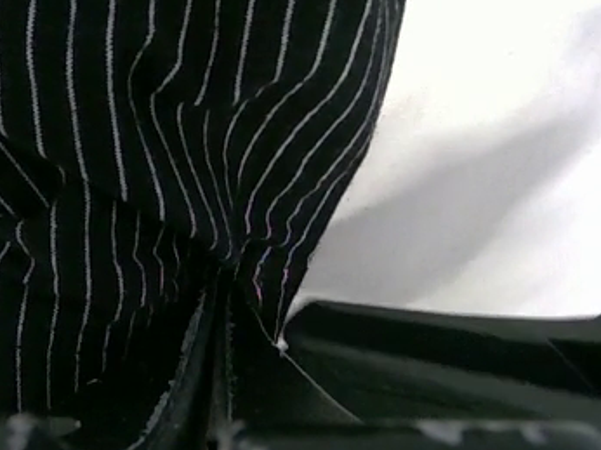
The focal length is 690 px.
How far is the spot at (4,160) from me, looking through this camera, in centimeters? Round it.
10 centimeters
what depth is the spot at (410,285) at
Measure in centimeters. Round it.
24 centimeters
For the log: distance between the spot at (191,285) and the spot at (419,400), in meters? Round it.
0.05 meters
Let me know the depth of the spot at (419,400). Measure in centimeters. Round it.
14 centimeters
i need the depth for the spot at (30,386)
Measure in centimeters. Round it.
12 centimeters
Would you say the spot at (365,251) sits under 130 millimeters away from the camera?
Nope
